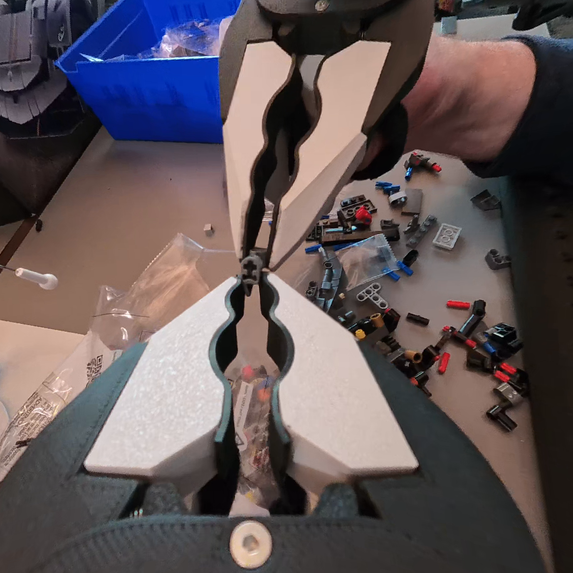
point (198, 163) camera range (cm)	41.7
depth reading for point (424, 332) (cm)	26.8
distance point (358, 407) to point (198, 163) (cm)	40.5
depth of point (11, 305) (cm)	32.2
